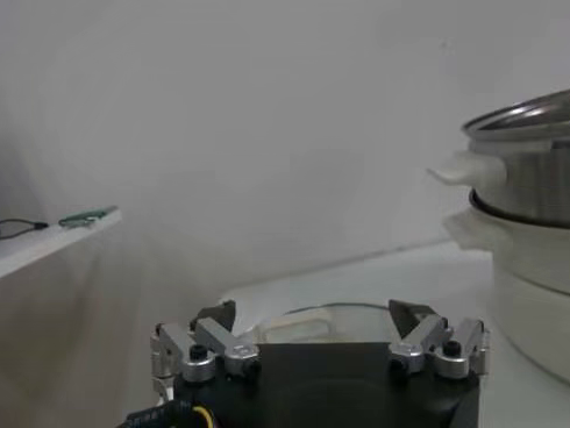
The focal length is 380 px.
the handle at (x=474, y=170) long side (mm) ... 54
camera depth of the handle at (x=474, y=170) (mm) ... 306
